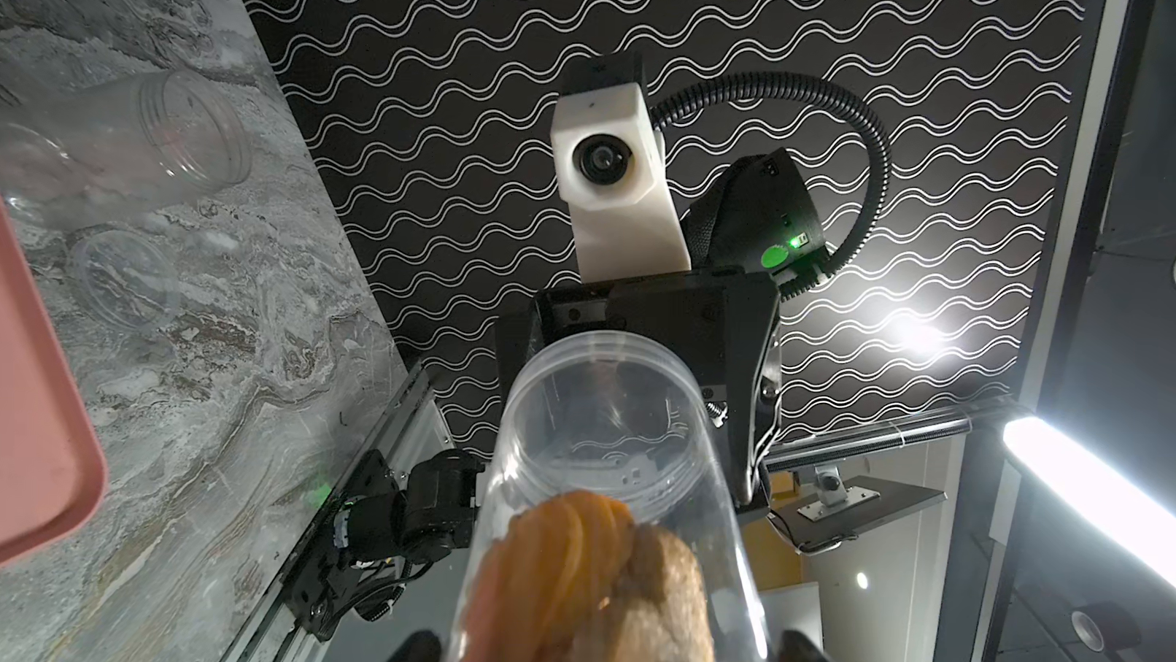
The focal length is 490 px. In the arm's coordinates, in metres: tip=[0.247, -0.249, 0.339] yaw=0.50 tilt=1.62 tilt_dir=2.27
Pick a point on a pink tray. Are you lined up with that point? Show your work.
Pink tray: at (40, 451)
Spot straight below the gripper: (611, 658)
Offset right in the picture ≈ -0.041 m
Offset up in the picture ≈ 0.176 m
Picture right, in the arm's axes = (cos(yaw), sin(yaw)) = (cos(0.50), sin(0.50)) = (0.878, 0.479)
Picture up, in the arm's axes = (-sin(yaw), cos(yaw)) = (-0.479, 0.878)
Move = offset right * picture right + offset up * picture up = -0.041 * (0.878, 0.479) + 0.176 * (-0.479, 0.878) = (-0.120, 0.135) m
Goal = tip + move = (0.247, -0.249) + (-0.120, 0.135) = (0.127, -0.114) m
Distance to move = sqrt((-0.120)^2 + 0.135^2) = 0.181 m
Lined up (within 0.02 m)? 0.181 >= 0.02, so no
